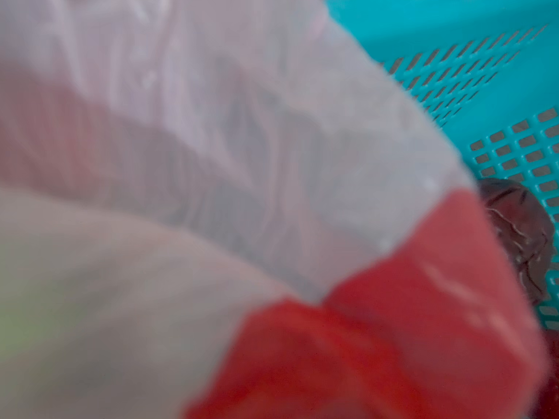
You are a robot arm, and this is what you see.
What's the distance from my viewpoint to the spot at (450, 52) (cm)?
From where the picture was taken, the spot at (450, 52) is about 13.2 centimetres away.
Which is the closer of the two, the spot at (322, 369) or the spot at (171, 412)?
Between the spot at (322, 369) and the spot at (171, 412), the one closer to the camera is the spot at (171, 412).
Give the depth of the spot at (508, 111) relative to the camera. Give it in cm.
The depth of the spot at (508, 111) is 20.1 centimetres.
What's the depth to the spot at (175, 361) (cm)?
The spot at (175, 361) appears at a camera distance of 9.4 centimetres.
How far into the scene is the spot at (515, 168), counting from the camera (cm)?
In camera coordinates, the spot at (515, 168) has a depth of 21.7 centimetres.
From this vantage point, how far off is the spot at (474, 89) (cm)?
The spot at (474, 89) sits 18.0 centimetres from the camera.
